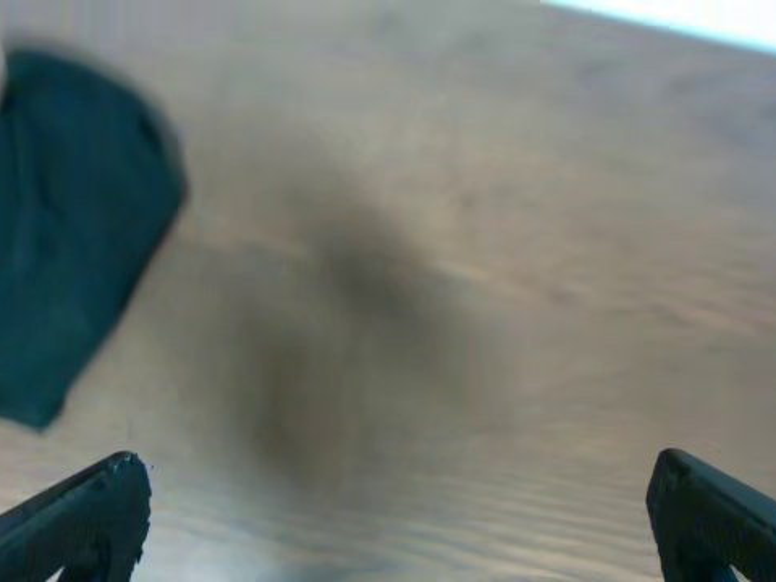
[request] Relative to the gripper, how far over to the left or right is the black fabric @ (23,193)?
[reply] Around 0.211 meters left.
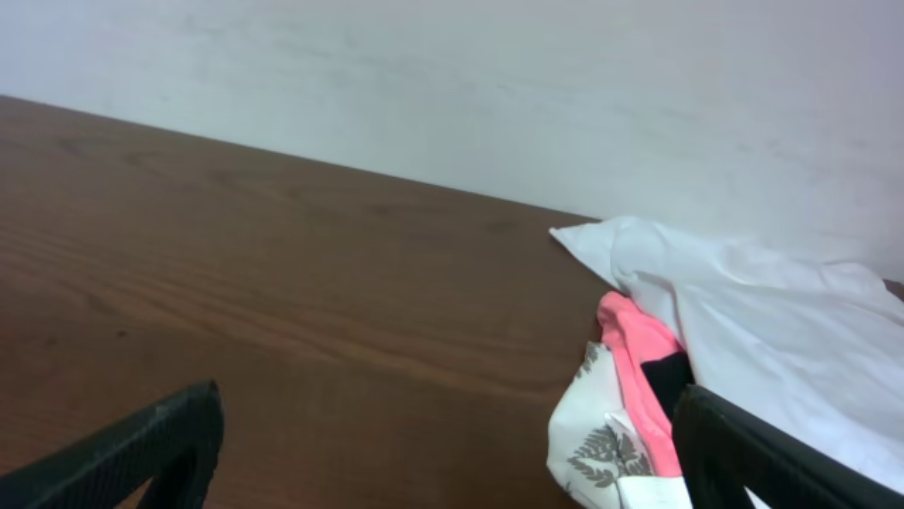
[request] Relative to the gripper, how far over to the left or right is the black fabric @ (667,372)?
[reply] Around 0.153 meters right.
